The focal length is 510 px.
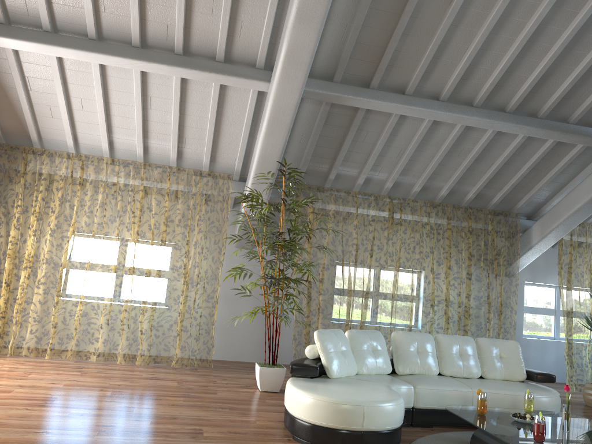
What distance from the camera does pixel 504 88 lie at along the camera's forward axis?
19.1 ft

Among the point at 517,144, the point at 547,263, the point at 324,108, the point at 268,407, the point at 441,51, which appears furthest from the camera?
the point at 547,263

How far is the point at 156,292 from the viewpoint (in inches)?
750

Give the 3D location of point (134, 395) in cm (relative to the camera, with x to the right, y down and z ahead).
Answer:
(-151, 162, 480)

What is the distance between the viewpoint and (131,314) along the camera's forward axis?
1334 cm

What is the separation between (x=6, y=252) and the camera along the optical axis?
13677mm

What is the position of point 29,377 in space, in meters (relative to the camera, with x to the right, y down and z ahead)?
(-2.65, 1.55, 5.11)

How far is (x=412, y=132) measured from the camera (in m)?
6.44

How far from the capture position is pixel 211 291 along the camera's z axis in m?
13.2

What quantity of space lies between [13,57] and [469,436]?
578 cm

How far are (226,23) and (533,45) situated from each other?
3188 millimetres

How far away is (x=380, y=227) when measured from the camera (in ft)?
42.1

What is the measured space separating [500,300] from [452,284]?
12.6ft

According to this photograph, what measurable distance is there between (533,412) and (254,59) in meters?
4.27

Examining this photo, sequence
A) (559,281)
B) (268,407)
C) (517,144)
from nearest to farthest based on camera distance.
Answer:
(268,407), (517,144), (559,281)

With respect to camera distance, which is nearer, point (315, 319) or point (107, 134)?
point (107, 134)

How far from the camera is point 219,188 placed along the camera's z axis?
13478mm

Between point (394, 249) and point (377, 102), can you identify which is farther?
point (394, 249)

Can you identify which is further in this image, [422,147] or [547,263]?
[547,263]

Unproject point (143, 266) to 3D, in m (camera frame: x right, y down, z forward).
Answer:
(-4.09, 1.20, 13.77)

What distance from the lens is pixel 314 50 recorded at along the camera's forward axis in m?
4.70

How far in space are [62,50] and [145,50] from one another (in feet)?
2.61

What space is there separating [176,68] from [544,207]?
577 centimetres
